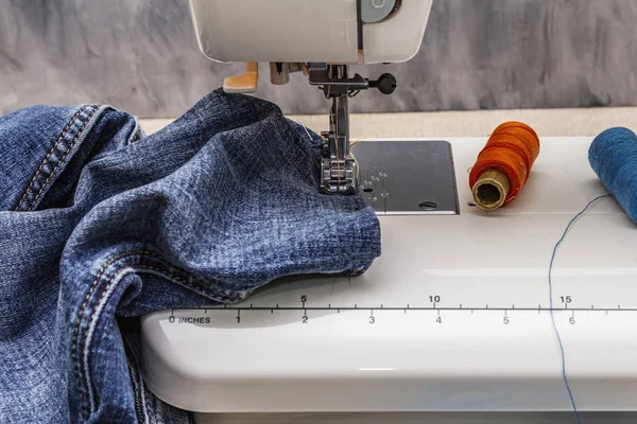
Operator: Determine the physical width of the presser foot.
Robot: Approximately 1.7 centimeters.
